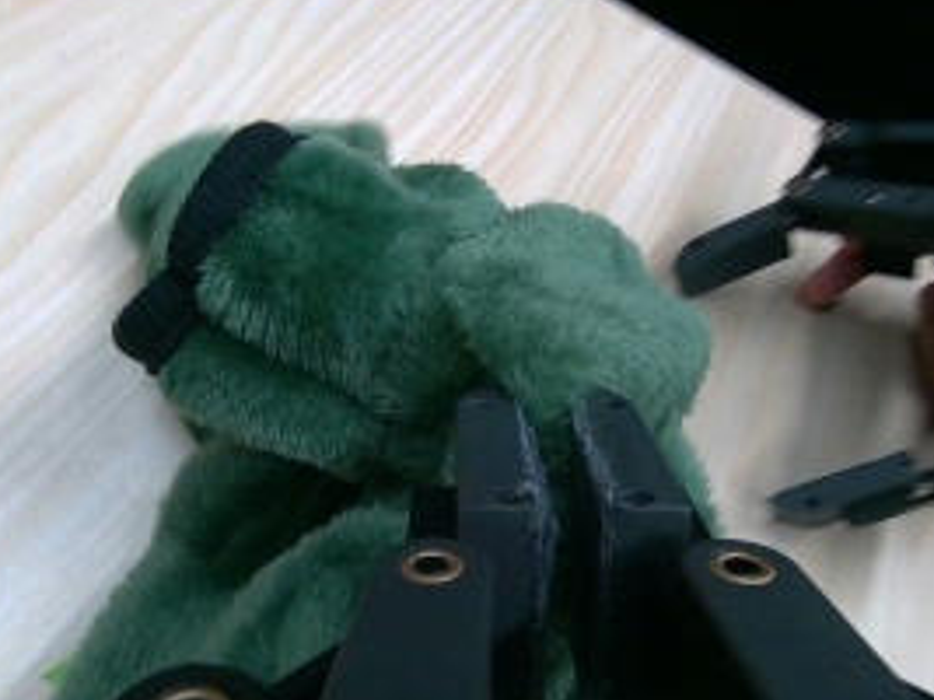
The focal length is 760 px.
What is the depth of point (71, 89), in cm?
24.4
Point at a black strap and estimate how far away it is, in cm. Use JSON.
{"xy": [201, 243], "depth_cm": 14.8}
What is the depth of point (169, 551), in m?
0.167
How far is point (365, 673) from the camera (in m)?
0.058
